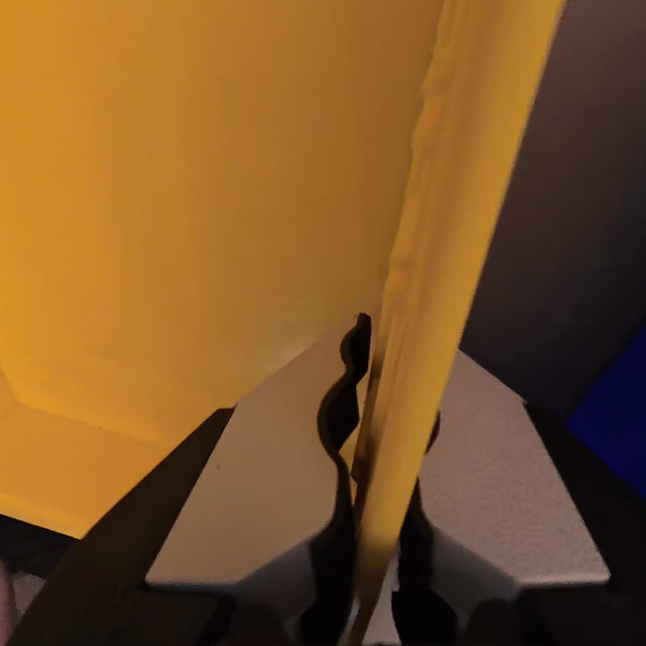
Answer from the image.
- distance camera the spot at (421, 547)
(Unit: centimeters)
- 6.7 cm
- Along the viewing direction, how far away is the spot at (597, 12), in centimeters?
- 10.5 cm
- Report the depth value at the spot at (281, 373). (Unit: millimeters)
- 107 mm
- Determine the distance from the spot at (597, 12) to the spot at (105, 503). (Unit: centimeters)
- 25.1 cm
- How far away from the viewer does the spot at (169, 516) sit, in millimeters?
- 75 mm
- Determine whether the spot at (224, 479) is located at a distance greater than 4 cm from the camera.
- yes
